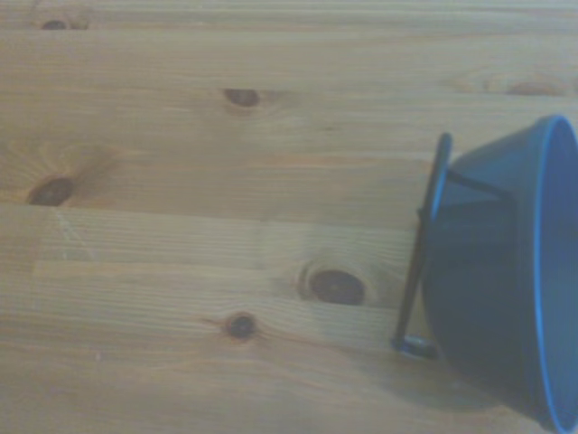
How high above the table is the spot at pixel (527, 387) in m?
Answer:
Relative to the table, the height of the spot at pixel (527, 387) is 0.086 metres.
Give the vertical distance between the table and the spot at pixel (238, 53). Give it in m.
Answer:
The spot at pixel (238, 53) is 0.000 metres above the table.
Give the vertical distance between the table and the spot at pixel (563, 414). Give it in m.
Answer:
Measured up from the table, the spot at pixel (563, 414) is at 0.046 metres.
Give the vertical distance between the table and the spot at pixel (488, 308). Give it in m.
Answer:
The spot at pixel (488, 308) is 0.103 metres above the table.
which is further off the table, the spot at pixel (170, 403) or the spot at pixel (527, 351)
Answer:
The one that's higher is the spot at pixel (527, 351).
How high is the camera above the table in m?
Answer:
The lens's height over the table is 0.314 metres.
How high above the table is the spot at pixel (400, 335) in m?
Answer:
Relative to the table, the height of the spot at pixel (400, 335) is 0.017 metres.
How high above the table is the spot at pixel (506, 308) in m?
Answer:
The spot at pixel (506, 308) is 0.108 metres above the table.
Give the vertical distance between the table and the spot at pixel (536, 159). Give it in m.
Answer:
Relative to the table, the height of the spot at pixel (536, 159) is 0.122 metres.
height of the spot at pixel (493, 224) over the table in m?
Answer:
Measured up from the table, the spot at pixel (493, 224) is at 0.115 metres.
